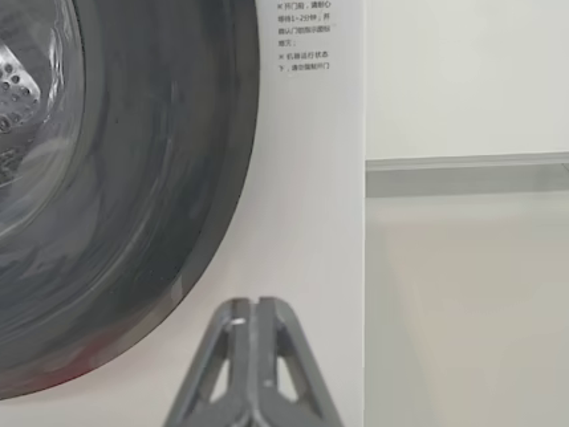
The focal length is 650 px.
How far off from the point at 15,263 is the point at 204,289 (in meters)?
0.123

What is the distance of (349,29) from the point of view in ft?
1.220

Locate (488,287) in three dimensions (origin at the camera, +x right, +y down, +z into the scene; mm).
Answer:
(281, 102, 895)

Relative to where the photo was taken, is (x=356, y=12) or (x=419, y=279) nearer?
(x=356, y=12)

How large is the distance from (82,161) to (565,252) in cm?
77.5

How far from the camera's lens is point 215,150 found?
0.378 metres

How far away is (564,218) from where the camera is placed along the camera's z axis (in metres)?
1.050

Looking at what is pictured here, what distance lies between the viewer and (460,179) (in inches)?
45.06

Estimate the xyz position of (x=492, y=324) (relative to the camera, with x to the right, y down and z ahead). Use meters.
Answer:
(0.265, 0.141, 0.823)

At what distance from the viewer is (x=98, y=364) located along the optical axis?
0.442 m

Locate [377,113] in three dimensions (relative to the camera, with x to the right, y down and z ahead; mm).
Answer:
(139, -147, 1012)

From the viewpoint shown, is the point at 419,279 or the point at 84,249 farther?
the point at 419,279

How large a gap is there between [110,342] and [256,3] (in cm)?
23.0

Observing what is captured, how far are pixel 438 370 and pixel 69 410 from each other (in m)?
0.434

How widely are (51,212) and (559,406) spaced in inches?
22.05

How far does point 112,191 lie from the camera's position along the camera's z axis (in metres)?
0.395

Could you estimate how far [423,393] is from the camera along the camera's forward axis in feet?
2.359

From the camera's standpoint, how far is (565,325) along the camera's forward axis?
2.646ft

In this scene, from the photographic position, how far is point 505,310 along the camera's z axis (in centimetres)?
84.2

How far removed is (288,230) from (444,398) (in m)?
0.384
